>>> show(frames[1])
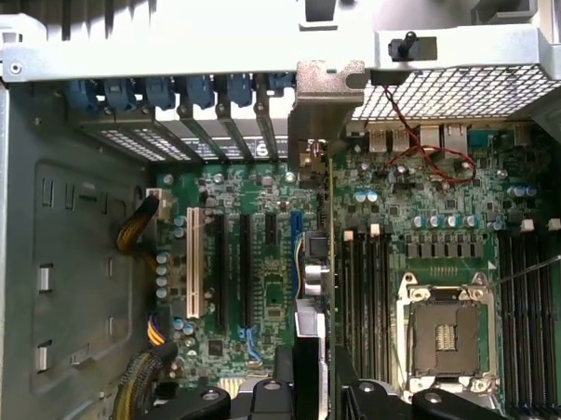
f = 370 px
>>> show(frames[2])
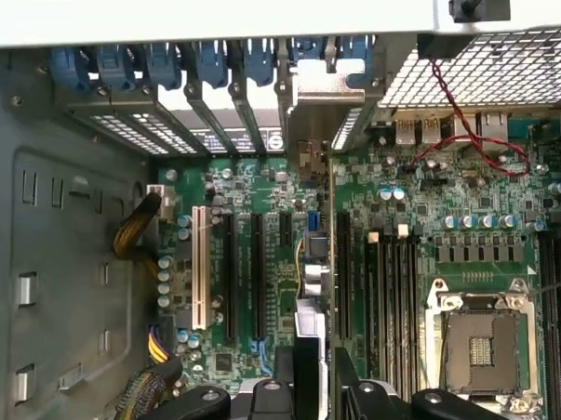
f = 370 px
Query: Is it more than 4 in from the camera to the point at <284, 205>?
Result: Yep
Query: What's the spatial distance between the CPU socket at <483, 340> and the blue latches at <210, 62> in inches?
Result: Approx. 9.9 in
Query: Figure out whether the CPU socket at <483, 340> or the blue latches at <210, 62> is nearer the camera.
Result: The blue latches
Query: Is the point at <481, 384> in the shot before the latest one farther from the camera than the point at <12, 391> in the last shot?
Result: Yep
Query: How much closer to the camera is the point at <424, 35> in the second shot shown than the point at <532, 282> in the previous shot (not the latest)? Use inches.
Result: 5.7 in
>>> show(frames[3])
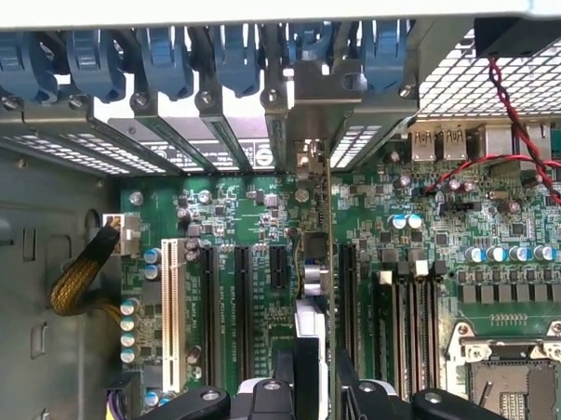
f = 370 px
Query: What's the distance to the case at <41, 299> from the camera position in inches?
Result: Approx. 6.4 in
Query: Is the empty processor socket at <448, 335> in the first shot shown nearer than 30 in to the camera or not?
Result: Yep
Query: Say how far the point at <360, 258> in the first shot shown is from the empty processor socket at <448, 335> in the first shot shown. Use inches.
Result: Approx. 3.6 in
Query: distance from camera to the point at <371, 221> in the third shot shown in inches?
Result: Approx. 8.7 in
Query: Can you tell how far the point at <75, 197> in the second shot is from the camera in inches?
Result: Approx. 7.4 in
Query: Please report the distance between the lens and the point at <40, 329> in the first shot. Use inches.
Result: Approx. 6.9 in
